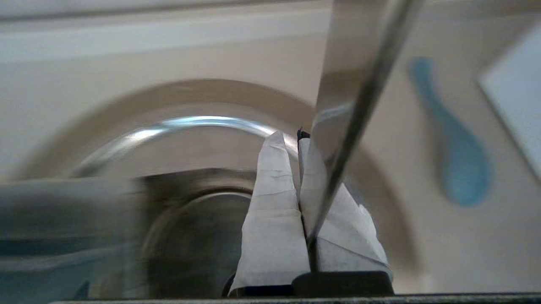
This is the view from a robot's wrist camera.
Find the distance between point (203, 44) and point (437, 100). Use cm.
23.0 cm.
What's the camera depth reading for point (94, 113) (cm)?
21.7 cm.
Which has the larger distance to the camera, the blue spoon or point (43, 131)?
The blue spoon.
